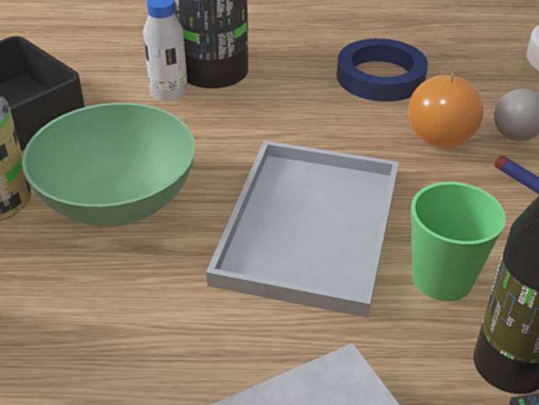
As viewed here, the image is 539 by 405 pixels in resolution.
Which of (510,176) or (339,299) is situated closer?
(339,299)

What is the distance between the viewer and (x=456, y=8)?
1072 millimetres

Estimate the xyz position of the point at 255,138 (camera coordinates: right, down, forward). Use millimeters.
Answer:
(-15, -71, 832)

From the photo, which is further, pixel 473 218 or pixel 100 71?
pixel 100 71

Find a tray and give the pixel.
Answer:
(307, 229)

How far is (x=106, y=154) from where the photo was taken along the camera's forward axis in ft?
2.58

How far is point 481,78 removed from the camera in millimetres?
929

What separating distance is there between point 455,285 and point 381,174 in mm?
182

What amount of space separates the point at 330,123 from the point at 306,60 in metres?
0.14

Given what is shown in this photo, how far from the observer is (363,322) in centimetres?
63.5

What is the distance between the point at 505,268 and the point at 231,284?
240 millimetres

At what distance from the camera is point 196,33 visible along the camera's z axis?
86.2 centimetres

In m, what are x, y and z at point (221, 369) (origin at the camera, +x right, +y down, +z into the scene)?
(-0.039, 0.134, 0.598)

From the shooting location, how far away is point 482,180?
2.558 ft

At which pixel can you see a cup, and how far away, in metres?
(455, 220), 0.666 metres

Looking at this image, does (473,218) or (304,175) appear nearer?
(473,218)

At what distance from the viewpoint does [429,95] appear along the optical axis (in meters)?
0.78

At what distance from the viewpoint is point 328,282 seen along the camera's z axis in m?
0.67

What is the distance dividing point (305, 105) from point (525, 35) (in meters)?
0.35
